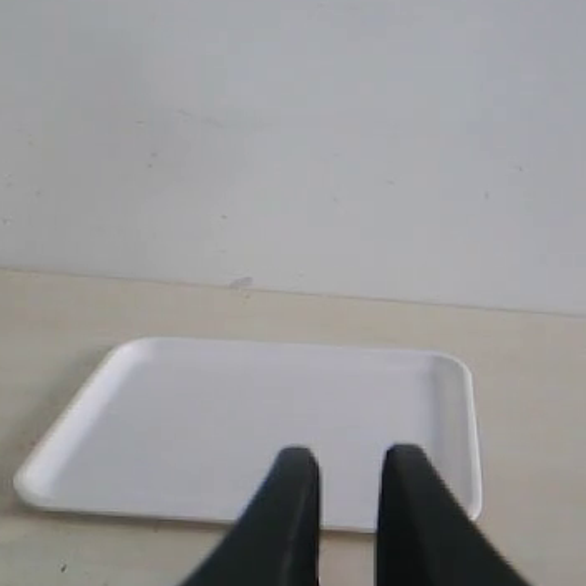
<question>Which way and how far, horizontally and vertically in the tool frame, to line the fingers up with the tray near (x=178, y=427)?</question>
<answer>110 mm left and 195 mm down</answer>
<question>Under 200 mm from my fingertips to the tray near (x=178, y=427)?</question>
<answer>no</answer>
